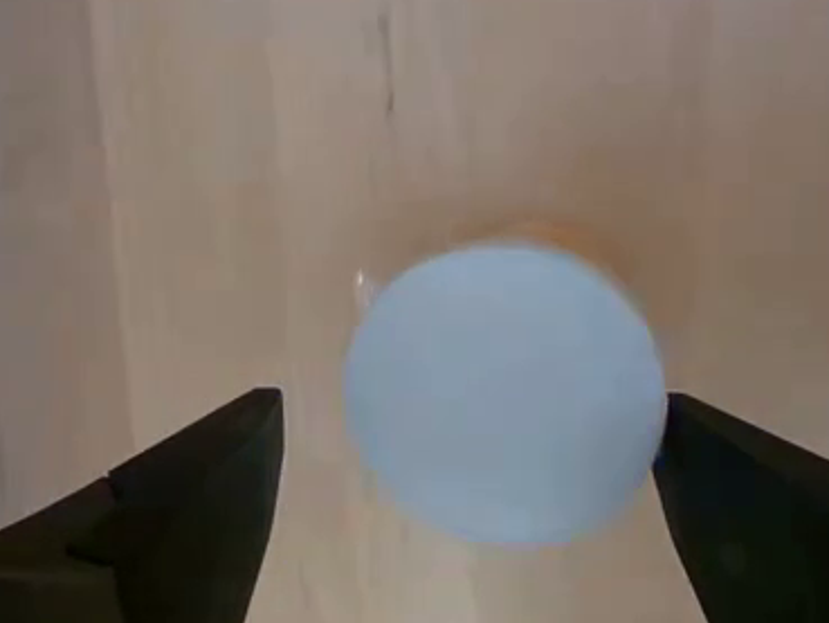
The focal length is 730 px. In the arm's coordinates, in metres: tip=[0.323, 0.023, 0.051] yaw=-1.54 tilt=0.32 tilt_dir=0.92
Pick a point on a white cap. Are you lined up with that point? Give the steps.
White cap: at (502, 358)
Going straight down, the gripper lands at: (468, 432)
Error right in the picture ~ 0.006 m
Error up in the picture ~ 0.015 m
Picture right, in the arm's axes = (cos(yaw), sin(yaw)) = (cos(-1.54), sin(-1.54)) = (0.031, -1.000)
Picture up, in the arm's axes = (-sin(yaw), cos(yaw)) = (1.000, 0.031)
Move = error right * picture right + error up * picture up = 0.006 * (0.031, -1.000) + 0.015 * (1.000, 0.031) = (0.015, -0.006) m
Goal = tip + move = (0.323, 0.023) + (0.015, -0.006) = (0.338, 0.017) m
Length of the move = sqrt(0.015**2 + (-0.006)**2) = 0.016 m
Lined up (within 0.02 m)? 0.016 < 0.02, so yes
